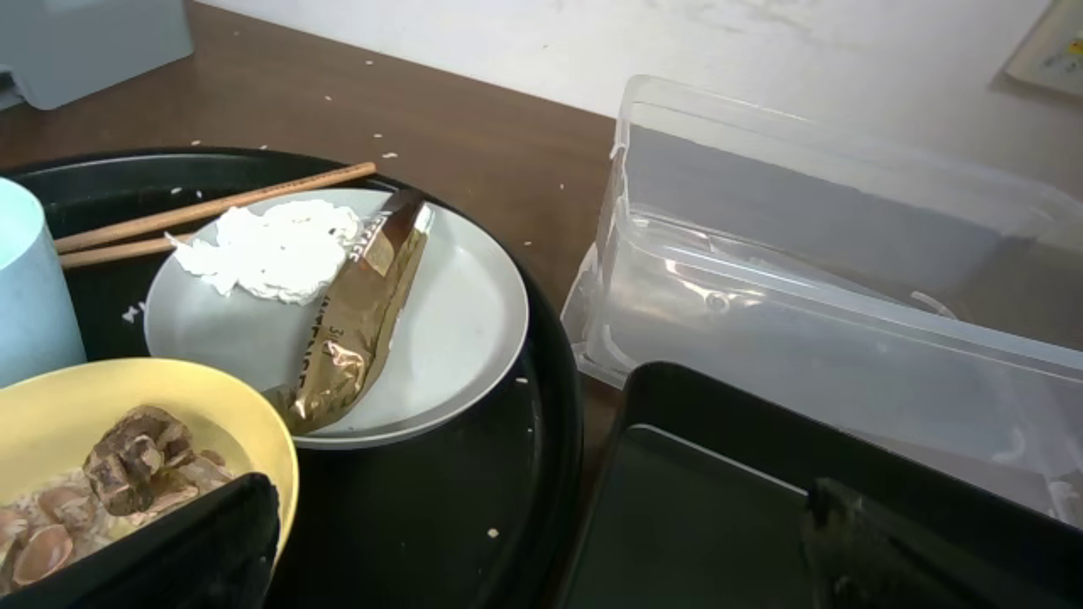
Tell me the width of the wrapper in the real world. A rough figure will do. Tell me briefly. Roughly 4 centimetres.
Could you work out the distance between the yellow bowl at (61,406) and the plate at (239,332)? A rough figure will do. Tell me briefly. Just about 9 centimetres.
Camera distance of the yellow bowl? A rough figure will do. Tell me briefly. I'd estimate 20 centimetres.
